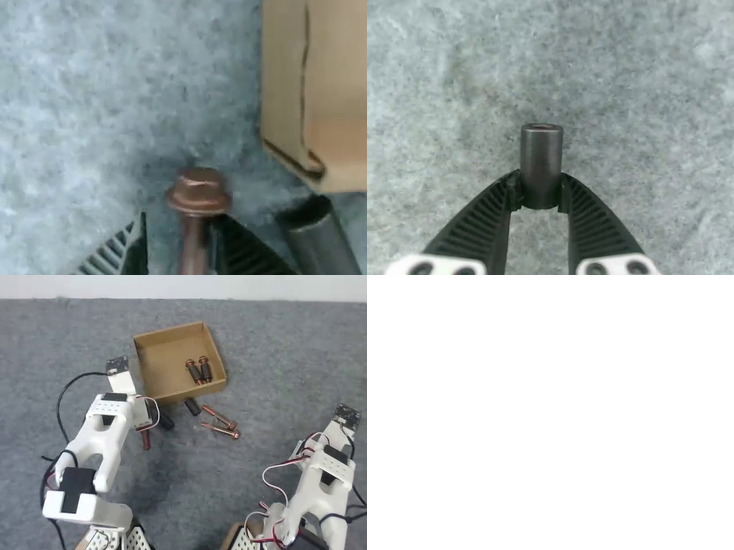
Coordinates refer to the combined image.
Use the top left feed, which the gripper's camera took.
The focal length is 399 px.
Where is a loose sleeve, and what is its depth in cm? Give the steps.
Pixel: (320, 250)
Endpoints: (297, 264), (347, 241)
Size in the image = √((347 − 297)² + (264 − 241)²) = 55 px
Real size ≈ 1.7 cm
Depth = focal length × real size / size in the image = 399 × 1.7 / 55 = 12.3 cm
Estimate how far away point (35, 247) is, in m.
0.130
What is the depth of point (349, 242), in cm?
13.7
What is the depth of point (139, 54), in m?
0.115
